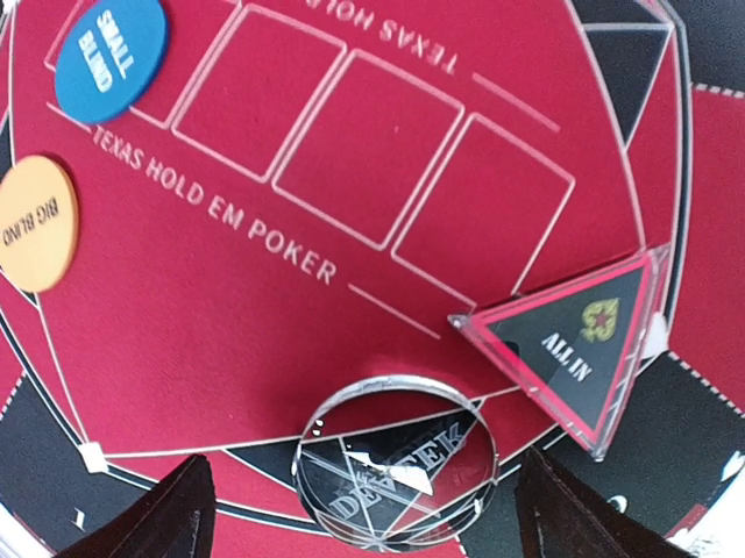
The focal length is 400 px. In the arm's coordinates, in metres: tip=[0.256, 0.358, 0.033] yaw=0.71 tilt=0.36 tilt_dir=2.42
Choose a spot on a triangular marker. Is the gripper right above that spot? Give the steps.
Triangular marker: at (567, 342)
Where the gripper would land: (369, 454)
Gap right in the image ≈ 0.056 m
Gap up in the image ≈ 0.031 m
Image right, in the arm's axes = (cos(yaw), sin(yaw)) = (cos(0.71), sin(0.71)) = (0.758, 0.652)
Image up, in the arm's axes = (-sin(yaw), cos(yaw)) = (-0.652, 0.758)
Move = gap right × image right + gap up × image up = 0.056 × (0.758, 0.652) + 0.031 × (-0.652, 0.758) = (0.022, 0.060) m
Goal = tip + move = (0.256, 0.358) + (0.022, 0.060) = (0.278, 0.418) m
Length of the move = √(0.022² + 0.060²) = 0.064 m
Lined up (within 0.02 m)? 0.064 ≥ 0.02, so no
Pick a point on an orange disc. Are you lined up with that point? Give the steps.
Orange disc: at (37, 192)
Where the gripper would land: (369, 454)
Gap right in the image ≈ -0.115 m
Gap up in the image ≈ 0.081 m
Image right, in the arm's axes = (cos(yaw), sin(yaw)) = (cos(0.71), sin(0.71)) = (0.758, 0.652)
Image up, in the arm's axes = (-sin(yaw), cos(yaw)) = (-0.652, 0.758)
Move = gap right × image right + gap up × image up = -0.115 × (0.758, 0.652) + 0.081 × (-0.652, 0.758) = (-0.140, -0.014) m
Goal = tip + move = (0.256, 0.358) + (-0.140, -0.014) = (0.116, 0.344) m
Length of the move = √((-0.140)² + (-0.014)²) = 0.141 m
Lined up (within 0.02 m)? 0.141 ≥ 0.02, so no
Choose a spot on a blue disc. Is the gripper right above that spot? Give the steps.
Blue disc: at (112, 52)
Where the gripper would land: (369, 454)
Gap right in the image ≈ -0.082 m
Gap up in the image ≈ 0.125 m
Image right, in the arm's axes = (cos(yaw), sin(yaw)) = (cos(0.71), sin(0.71)) = (0.758, 0.652)
Image up, in the arm's axes = (-sin(yaw), cos(yaw)) = (-0.652, 0.758)
Move = gap right × image right + gap up × image up = -0.082 × (0.758, 0.652) + 0.125 × (-0.652, 0.758) = (-0.144, 0.041) m
Goal = tip + move = (0.256, 0.358) + (-0.144, 0.041) = (0.112, 0.399) m
Length of the move = √((-0.144)² + 0.041²) = 0.150 m
Lined up (within 0.02 m)? 0.150 ≥ 0.02, so no
